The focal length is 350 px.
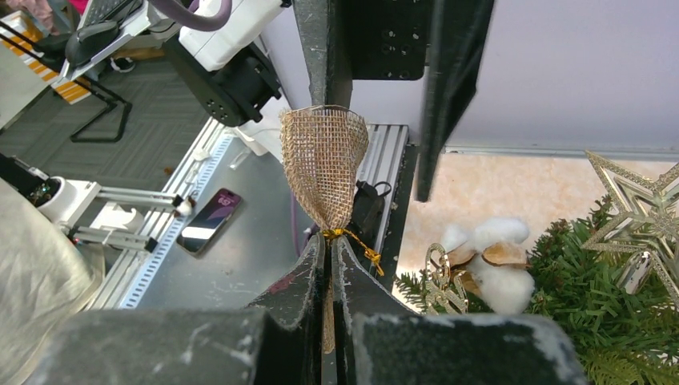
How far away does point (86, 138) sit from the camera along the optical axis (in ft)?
8.69

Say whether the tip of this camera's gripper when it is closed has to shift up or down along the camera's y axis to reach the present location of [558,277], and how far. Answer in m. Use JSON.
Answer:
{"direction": "down", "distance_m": 0.035}

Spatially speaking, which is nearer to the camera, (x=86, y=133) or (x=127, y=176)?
(x=127, y=176)

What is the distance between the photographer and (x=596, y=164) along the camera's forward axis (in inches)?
7.20

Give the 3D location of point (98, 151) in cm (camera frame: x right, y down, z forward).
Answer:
(-176.7, -31.9, 250.5)

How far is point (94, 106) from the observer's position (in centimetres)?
293.2

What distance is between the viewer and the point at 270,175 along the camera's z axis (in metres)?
0.83

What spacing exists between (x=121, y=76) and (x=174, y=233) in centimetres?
308.9

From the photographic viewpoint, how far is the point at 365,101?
80.4 cm

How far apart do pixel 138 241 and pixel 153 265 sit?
0.220 feet

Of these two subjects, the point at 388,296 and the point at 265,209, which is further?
the point at 265,209

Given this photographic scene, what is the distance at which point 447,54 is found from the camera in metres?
0.12

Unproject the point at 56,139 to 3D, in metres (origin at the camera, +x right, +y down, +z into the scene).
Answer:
(-2.288, -0.449, 2.762)

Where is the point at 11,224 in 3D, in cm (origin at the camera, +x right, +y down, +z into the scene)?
(-62.4, 5.6, 65.1)

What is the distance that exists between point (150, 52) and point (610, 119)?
3.58m

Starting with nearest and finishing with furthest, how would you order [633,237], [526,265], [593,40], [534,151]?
[633,237] → [526,265] → [593,40] → [534,151]

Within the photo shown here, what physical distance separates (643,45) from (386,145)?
47.2 cm

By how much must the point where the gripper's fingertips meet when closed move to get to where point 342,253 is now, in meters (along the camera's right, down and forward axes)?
(0.005, 0.000, -0.031)

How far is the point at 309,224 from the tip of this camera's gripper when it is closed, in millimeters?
575

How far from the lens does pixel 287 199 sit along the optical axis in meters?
0.77

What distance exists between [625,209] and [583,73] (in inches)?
22.12

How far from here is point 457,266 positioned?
247mm

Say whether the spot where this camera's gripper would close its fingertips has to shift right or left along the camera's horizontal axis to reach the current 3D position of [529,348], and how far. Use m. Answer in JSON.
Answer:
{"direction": "right", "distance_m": 0.022}

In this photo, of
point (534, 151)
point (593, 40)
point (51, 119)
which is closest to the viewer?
point (593, 40)

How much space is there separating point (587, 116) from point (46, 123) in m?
3.84

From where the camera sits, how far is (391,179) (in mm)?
739

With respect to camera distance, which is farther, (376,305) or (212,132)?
(212,132)
